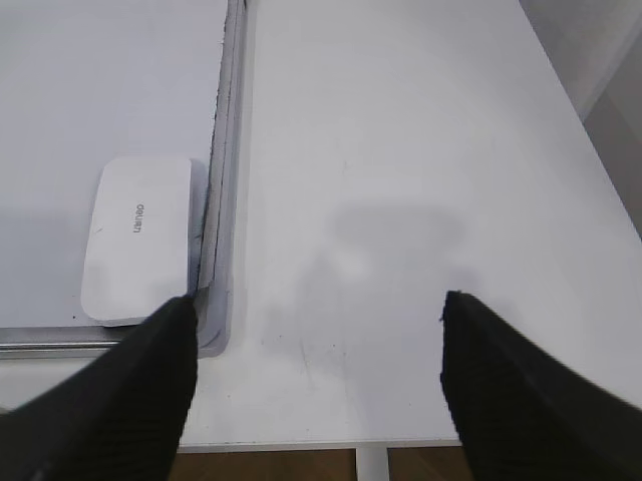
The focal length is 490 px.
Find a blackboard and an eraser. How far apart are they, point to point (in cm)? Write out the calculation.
Blackboard: pixel (101, 80), depth ≈ 44.8 cm
Eraser: pixel (138, 237), depth ≈ 31.0 cm
Offset across the image ≈ 16.2 cm
Depth offset = 44.8 - 31.0 = 13.8 cm
Straight-line distance = sqrt(offset across the image^2 + depth offset^2) = sqrt(16.2^2 + 13.8^2) = 21.3 cm
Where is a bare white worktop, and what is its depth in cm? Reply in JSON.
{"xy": [400, 150], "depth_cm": 42.7}
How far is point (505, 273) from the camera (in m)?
0.359
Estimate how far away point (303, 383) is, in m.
0.305
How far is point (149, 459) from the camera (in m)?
0.087
